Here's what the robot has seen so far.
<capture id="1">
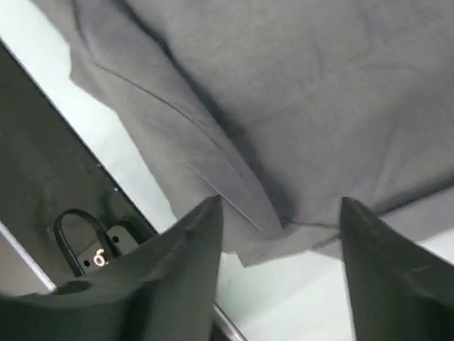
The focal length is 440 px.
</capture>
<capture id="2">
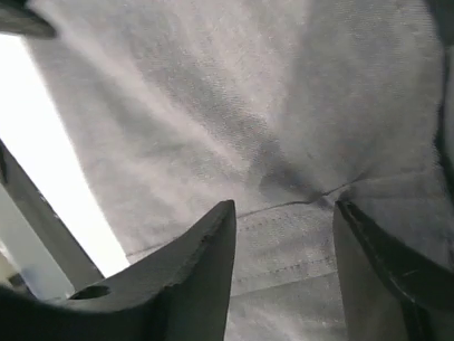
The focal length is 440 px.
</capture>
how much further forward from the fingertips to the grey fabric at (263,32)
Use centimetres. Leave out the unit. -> 4.1
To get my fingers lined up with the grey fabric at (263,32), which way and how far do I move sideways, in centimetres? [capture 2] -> 0.6 left
